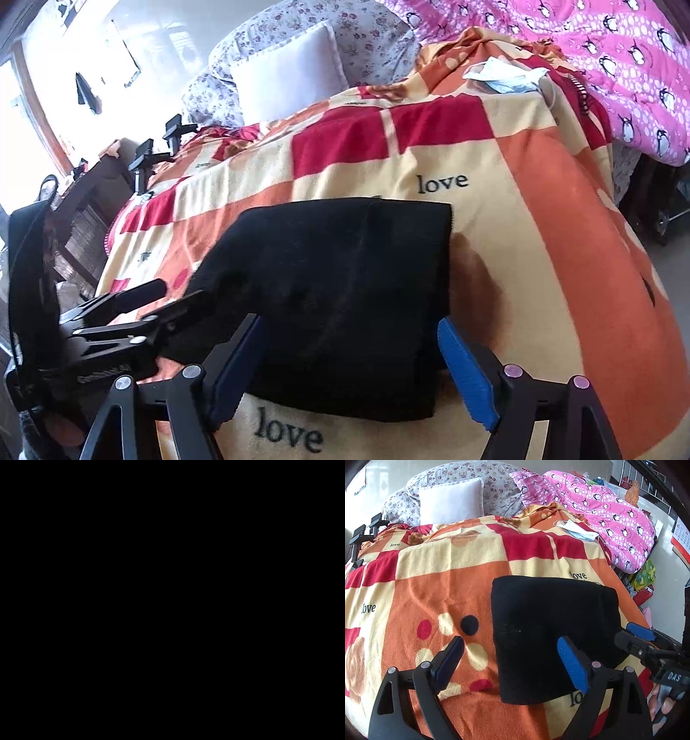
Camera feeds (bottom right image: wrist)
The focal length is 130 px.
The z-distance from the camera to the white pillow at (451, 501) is 507 mm.
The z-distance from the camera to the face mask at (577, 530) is 442 mm.
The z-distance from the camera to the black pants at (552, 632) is 135 mm.
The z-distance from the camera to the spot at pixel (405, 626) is 160 mm.
